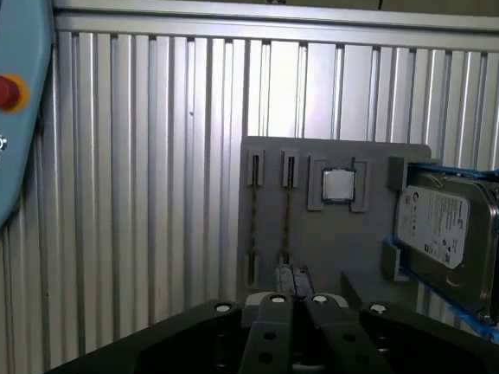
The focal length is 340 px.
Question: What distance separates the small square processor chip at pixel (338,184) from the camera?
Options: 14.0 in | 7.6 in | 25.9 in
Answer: 14.0 in

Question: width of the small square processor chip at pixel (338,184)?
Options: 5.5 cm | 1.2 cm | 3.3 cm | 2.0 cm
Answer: 3.3 cm

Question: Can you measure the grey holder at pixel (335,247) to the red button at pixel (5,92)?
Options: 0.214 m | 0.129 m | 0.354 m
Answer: 0.354 m

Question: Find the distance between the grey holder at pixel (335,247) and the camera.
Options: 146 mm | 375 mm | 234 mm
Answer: 375 mm

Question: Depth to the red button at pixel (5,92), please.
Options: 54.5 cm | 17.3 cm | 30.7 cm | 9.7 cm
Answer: 30.7 cm

